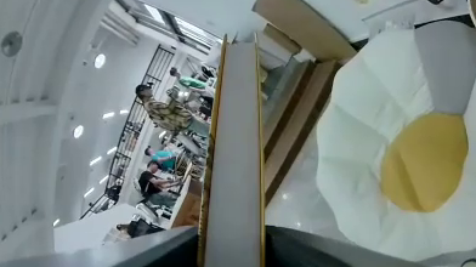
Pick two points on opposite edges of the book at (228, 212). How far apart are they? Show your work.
Real span ≈ 3.3 cm
Endpoints: (201, 211), (263, 215)
Span in pixels = sqrt((263 - 201)^2 + (215 - 211)^2) = 62 px
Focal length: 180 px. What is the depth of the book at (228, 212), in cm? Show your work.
Distance from the camera = focal length * real span / span in pixels = 180 * 3.3 / 62 = 9.6 cm
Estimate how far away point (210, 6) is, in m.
2.12
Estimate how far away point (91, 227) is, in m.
4.22
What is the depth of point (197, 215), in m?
2.11
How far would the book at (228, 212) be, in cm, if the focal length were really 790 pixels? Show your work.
Distance from the camera = focal length * real span / span in pixels = 790 * 3.3 / 62 = 42.0 cm
